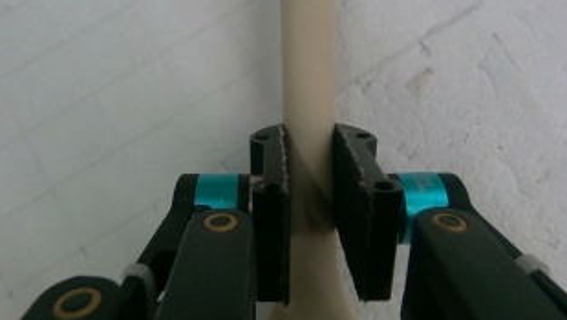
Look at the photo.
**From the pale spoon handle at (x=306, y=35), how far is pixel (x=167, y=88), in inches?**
Roughly 1.9 in in a straight line.

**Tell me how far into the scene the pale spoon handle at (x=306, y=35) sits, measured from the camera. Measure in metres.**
About 0.099 m.

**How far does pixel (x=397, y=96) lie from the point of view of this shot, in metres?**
Maybe 0.121 m.

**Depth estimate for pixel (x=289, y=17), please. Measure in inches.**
Somewhere near 3.9 in.

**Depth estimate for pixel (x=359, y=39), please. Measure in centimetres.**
About 12.3 cm.

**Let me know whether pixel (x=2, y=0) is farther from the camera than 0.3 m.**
No

